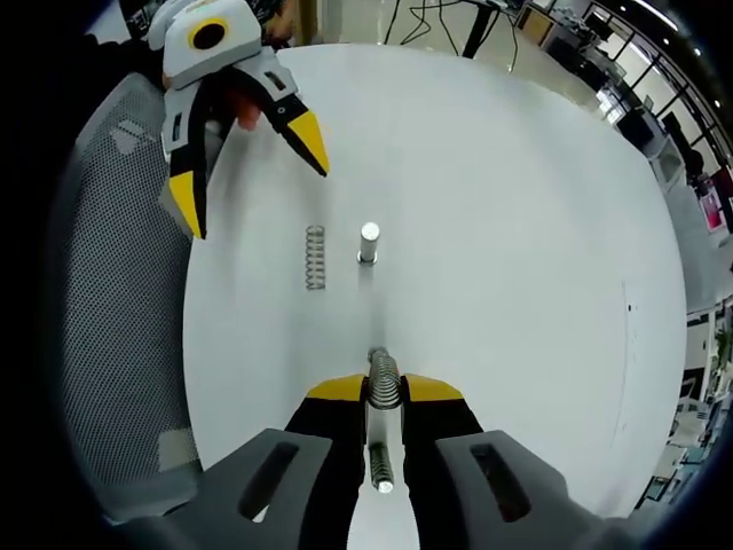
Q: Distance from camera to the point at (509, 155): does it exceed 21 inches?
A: No
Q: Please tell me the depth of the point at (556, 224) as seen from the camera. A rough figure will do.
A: Estimated at 9 inches.
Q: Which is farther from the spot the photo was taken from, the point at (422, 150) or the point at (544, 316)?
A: The point at (422, 150) is the farther one.
